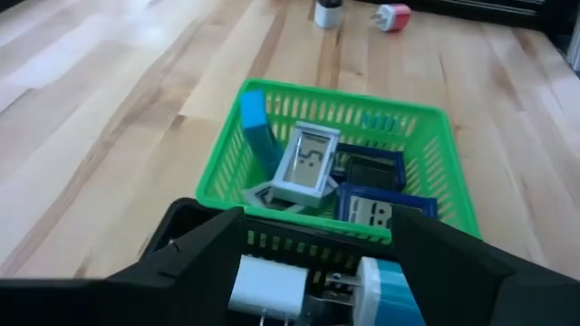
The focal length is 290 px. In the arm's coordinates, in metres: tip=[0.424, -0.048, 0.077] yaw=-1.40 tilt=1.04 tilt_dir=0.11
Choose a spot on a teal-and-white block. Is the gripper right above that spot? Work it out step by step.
Teal-and-white block: at (385, 290)
Where the gripper would land: (301, 269)
Offset right in the image ≈ 0.034 m
Offset up in the image ≈ -0.016 m
Image right, in the arm's axes = (cos(yaw), sin(yaw)) = (cos(-1.40), sin(-1.40)) = (0.170, -0.985)
Image up, in the arm's axes = (-sin(yaw), cos(yaw)) = (0.985, 0.170)
Move = offset right × image right + offset up × image up = 0.034 × (0.170, -0.985) + (-0.016) × (0.985, 0.170) = (-0.010, -0.036) m
Goal = tip + move = (0.424, -0.048) + (-0.010, -0.036) = (0.414, -0.084) m
Distance to move = √((-0.010)² + (-0.036)²) = 0.037 m
Lined up (within 0.02 m)? 0.037 ≥ 0.02, so no
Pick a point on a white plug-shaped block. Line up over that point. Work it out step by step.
White plug-shaped block: at (267, 285)
Where the gripper would land: (301, 269)
Offset right in the image ≈ -0.017 m
Offset up in the image ≈ -0.008 m
Image right, in the arm's axes = (cos(yaw), sin(yaw)) = (cos(-1.40), sin(-1.40)) = (0.170, -0.985)
Image up, in the arm's axes = (-sin(yaw), cos(yaw)) = (0.985, 0.170)
Move = offset right × image right + offset up × image up = -0.017 × (0.170, -0.985) + (-0.008) × (0.985, 0.170) = (-0.011, 0.015) m
Goal = tip + move = (0.424, -0.048) + (-0.011, 0.015) = (0.413, -0.033) m
Distance to move = √((-0.011)² + 0.015²) = 0.019 m
Lined up already (within 0.02 m)? 0.019 < 0.02, so yes
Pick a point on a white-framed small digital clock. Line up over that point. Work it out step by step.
White-framed small digital clock: at (306, 165)
Where the gripper would land: (301, 269)
Offset right in the image ≈ 0.006 m
Offset up in the image ≈ 0.075 m
Image right, in the arm's axes = (cos(yaw), sin(yaw)) = (cos(-1.40), sin(-1.40)) = (0.170, -0.985)
Image up, in the arm's axes = (-sin(yaw), cos(yaw)) = (0.985, 0.170)
Move = offset right × image right + offset up × image up = 0.006 × (0.170, -0.985) + 0.075 × (0.985, 0.170) = (0.075, 0.007) m
Goal = tip + move = (0.424, -0.048) + (0.075, 0.007) = (0.499, -0.041) m
Distance to move = √(0.075² + 0.007²) = 0.075 m
Lined up already (within 0.02 m)? 0.075 ≥ 0.02, so no
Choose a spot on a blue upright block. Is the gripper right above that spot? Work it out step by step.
Blue upright block: at (256, 118)
Where the gripper would land: (301, 269)
Offset right in the image ≈ -0.030 m
Offset up in the image ≈ 0.085 m
Image right, in the arm's axes = (cos(yaw), sin(yaw)) = (cos(-1.40), sin(-1.40)) = (0.170, -0.985)
Image up, in the arm's axes = (-sin(yaw), cos(yaw)) = (0.985, 0.170)
Move = offset right × image right + offset up × image up = -0.030 × (0.170, -0.985) + 0.085 × (0.985, 0.170) = (0.079, 0.044) m
Goal = tip + move = (0.424, -0.048) + (0.079, 0.044) = (0.503, -0.004) m
Distance to move = √(0.079² + 0.044²) = 0.090 m
Lined up (within 0.02 m)? 0.090 ≥ 0.02, so no
